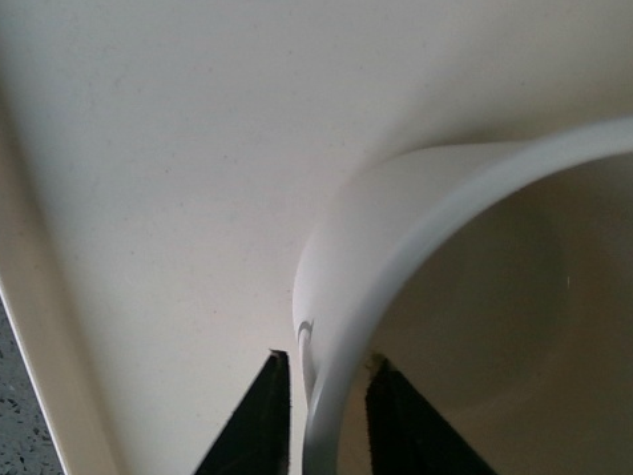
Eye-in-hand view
What depth does the camera see the spot at (354,133) at?
Answer: 0.154 meters
what depth is the spot at (111,41) at
Answer: 0.145 meters
Find the real distance, not the image one, between the spot at (87,390) and the spot at (241,19).
Answer: 0.117 meters
How far from the camera would you say the spot at (587,3) is?
Answer: 0.157 meters
